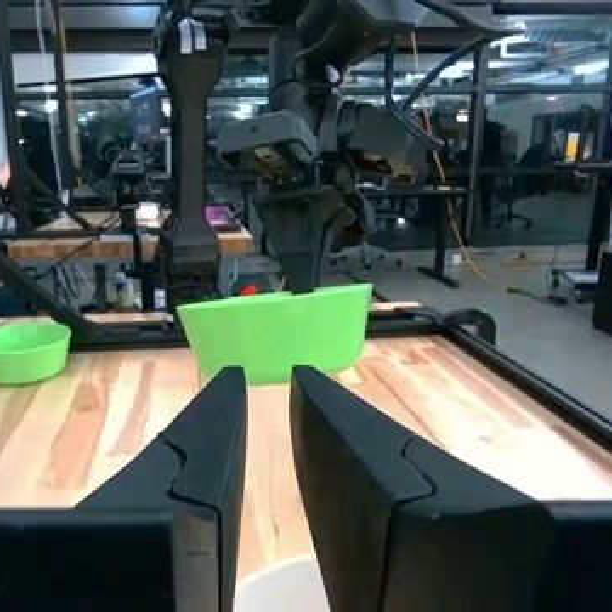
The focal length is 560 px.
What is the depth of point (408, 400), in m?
0.595
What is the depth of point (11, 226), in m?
2.003
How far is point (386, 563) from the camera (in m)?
0.061
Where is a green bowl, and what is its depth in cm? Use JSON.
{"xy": [271, 332], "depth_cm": 28.8}
